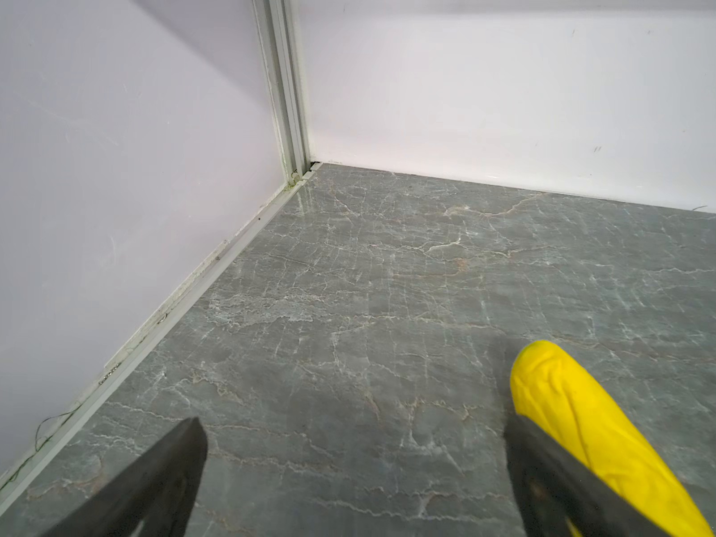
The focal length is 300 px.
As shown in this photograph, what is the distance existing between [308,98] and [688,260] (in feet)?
1.54

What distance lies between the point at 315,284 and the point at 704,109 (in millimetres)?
428

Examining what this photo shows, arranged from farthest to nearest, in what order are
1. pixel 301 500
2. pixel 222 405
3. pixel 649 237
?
pixel 649 237 → pixel 222 405 → pixel 301 500

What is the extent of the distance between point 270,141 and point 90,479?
1.288ft

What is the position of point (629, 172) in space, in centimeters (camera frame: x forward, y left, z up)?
(37.1, -32.3, 10.7)

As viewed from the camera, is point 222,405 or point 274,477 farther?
point 222,405

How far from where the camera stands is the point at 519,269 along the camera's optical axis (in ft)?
0.95

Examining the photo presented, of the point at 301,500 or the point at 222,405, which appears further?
the point at 222,405

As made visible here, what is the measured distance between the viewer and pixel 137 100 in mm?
259

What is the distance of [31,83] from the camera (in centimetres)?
19.5

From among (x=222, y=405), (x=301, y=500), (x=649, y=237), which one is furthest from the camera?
(x=649, y=237)

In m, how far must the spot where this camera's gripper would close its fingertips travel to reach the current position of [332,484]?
0.10

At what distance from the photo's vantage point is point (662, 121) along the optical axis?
0.33 meters

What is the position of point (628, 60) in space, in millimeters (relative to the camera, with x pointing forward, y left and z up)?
(316, -275, 199)

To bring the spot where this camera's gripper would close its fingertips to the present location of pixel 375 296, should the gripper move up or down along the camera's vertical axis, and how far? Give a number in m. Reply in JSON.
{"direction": "up", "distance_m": 0.027}

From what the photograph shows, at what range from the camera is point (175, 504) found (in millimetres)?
83

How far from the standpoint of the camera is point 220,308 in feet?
0.88

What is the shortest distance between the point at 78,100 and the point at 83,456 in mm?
237

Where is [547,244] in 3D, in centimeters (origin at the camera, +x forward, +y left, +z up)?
(31.1, -19.0, 2.3)

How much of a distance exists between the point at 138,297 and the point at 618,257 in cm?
46.8

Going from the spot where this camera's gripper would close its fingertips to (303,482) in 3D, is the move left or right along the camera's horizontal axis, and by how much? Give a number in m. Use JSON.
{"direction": "left", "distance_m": 0.028}

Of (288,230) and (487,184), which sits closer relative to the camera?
(288,230)

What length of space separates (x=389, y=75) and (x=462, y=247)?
236 millimetres

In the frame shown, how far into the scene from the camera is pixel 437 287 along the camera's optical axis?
0.28 metres

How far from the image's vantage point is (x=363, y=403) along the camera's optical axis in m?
0.20

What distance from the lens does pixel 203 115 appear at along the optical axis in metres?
0.33

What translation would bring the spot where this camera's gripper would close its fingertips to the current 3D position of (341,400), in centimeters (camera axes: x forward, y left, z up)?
(11.2, 0.7, -3.4)
